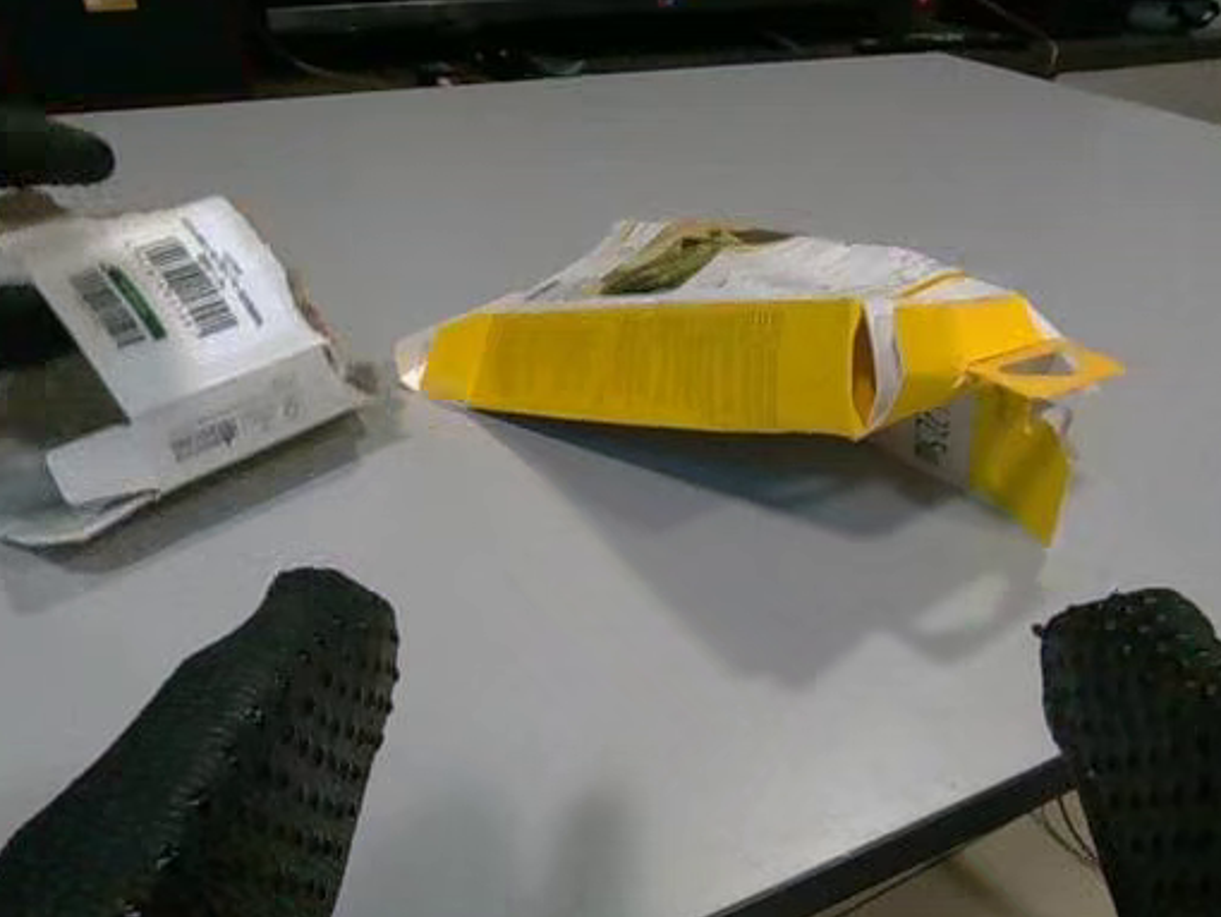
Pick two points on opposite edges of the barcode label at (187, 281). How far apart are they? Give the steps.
Physical span ≈ 3.1 cm
Opposite edges: (158, 239), (222, 332)
Apparent span = sqrt((222 - 158)^2 + (332 - 239)^2) = 113 px
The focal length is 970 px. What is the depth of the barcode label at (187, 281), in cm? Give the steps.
Depth = focal length * physical span / apparent span = 970 * 3.1 / 113 = 26.6 cm
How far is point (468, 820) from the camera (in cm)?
19.3
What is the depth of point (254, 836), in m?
0.069
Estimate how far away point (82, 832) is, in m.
0.061
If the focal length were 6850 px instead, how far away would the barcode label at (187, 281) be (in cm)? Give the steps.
Depth = focal length * physical span / apparent span = 6850 * 3.1 / 113 = 187.9 cm
